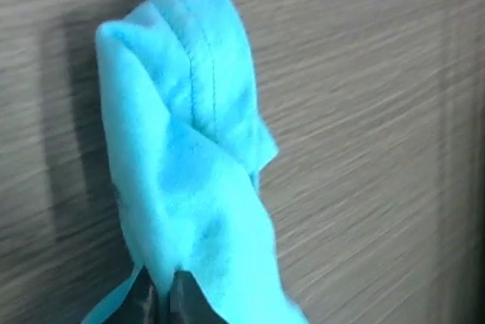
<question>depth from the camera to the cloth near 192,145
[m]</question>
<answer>0.140 m</answer>
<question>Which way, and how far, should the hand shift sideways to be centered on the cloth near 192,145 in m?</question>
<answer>0.008 m to the right</answer>
